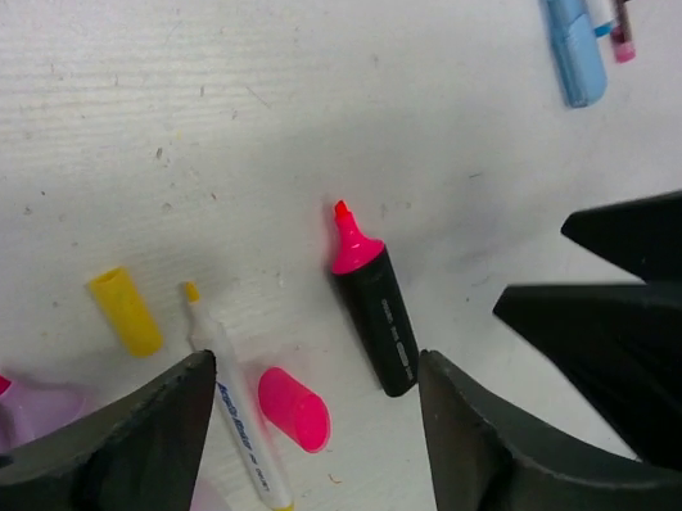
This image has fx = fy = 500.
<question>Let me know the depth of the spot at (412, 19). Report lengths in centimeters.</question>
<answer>22.8 cm.</answer>
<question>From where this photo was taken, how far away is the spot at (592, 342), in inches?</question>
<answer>6.4 in.</answer>
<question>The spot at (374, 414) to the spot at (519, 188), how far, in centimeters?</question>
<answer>14.9 cm.</answer>
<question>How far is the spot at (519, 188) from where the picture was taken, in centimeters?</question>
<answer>28.3 cm.</answer>
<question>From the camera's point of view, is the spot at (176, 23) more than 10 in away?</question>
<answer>Nope.</answer>
